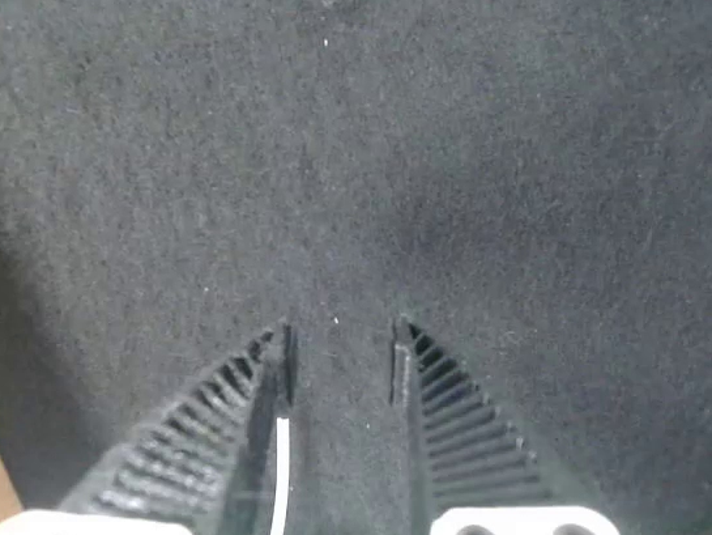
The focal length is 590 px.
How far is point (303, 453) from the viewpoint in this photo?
169 mm

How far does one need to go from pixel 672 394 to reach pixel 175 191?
0.149 metres

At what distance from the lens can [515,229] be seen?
16.5cm

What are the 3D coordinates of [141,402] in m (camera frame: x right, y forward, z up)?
(-0.063, 0.173, -0.040)

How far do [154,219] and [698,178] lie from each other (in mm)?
151

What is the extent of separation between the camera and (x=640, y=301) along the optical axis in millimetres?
162

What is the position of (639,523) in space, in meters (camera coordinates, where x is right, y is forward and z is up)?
(0.076, 0.162, -0.069)

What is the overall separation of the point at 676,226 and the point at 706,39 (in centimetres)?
5.1

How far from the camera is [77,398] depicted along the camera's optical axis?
17.4 cm

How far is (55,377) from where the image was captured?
0.175 m

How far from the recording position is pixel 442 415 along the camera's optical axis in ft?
0.333

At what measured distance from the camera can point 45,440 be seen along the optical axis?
175mm

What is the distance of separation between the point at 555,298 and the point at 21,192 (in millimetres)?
159

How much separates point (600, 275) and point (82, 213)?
5.86 inches

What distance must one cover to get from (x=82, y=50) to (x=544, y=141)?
5.38 inches

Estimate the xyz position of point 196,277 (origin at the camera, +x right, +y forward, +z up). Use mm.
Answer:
(-47, 172, -3)

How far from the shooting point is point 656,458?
0.162m

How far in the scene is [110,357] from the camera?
0.174m
